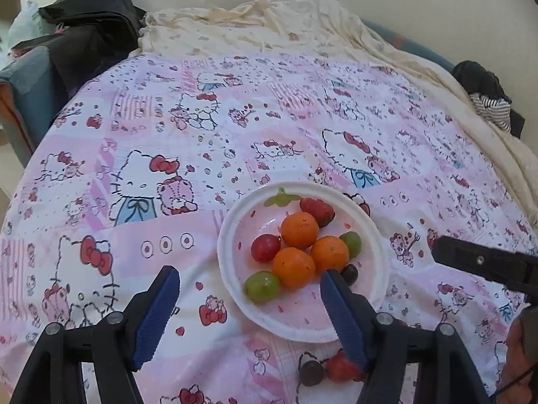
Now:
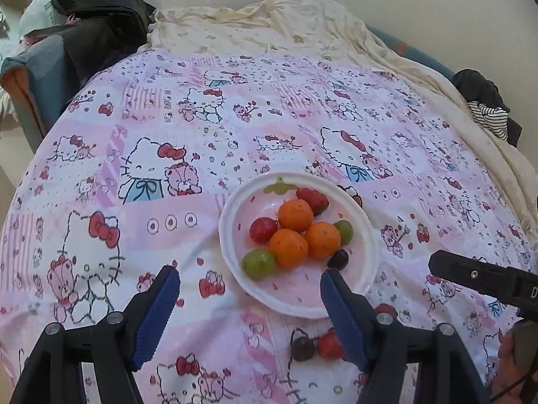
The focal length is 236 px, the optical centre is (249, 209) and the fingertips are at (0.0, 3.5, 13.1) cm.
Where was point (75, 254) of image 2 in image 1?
[68, 282]
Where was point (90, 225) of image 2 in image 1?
[81, 251]
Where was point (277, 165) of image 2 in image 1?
[277, 174]
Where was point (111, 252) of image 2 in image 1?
[105, 279]
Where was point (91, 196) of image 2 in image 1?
[81, 219]
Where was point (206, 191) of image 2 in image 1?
[202, 207]
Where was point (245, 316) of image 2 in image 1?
[249, 343]
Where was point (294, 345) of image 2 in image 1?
[302, 370]
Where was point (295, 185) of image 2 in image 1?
[297, 195]
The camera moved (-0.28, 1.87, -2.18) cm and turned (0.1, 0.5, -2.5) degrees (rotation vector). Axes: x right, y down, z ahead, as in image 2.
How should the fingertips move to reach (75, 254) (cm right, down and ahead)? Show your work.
Match in image 1: (68, 282)
Lens distortion: too large to triangulate
Estimated depth ≈ 20.6 cm
Right of the camera ≈ -19.2 cm
Down from the camera ≈ 4.9 cm
From the fingertips = (right, down, depth) − fingertips = (-19.2, 4.9, 20.6) − (0.0, 3.5, 13.1) = (-19.2, 1.4, 7.5) cm
Between the fingers? no
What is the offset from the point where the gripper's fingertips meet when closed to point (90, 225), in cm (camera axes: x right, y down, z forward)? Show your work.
Match in image 1: (81, 251)
Lens distortion: too large to triangulate
Estimated depth ≈ 22.2 cm
Right of the camera ≈ -17.9 cm
Down from the camera ≈ 1.8 cm
From the fingertips = (right, down, depth) − fingertips = (-17.9, 1.8, 22.2) − (0.0, 3.5, 13.1) = (-17.9, -1.7, 9.1) cm
Between the fingers? no
